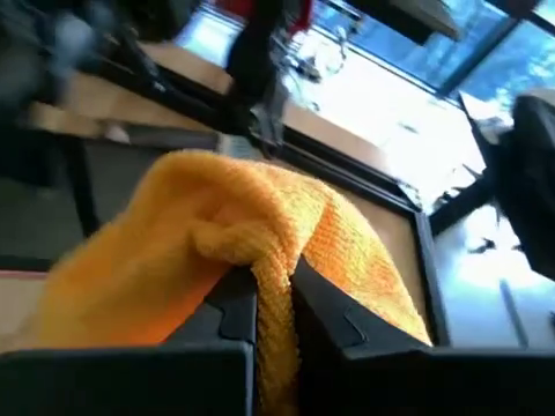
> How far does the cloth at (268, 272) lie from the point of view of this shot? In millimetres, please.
roughly 87 mm
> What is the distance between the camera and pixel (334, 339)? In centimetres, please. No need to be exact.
roughly 6 cm
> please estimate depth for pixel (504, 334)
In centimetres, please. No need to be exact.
roughly 197 cm
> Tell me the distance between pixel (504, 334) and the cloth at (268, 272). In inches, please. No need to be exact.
roughly 90 in
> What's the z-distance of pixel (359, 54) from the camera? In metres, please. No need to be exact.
roughly 3.30 m
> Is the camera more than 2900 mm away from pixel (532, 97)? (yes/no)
no
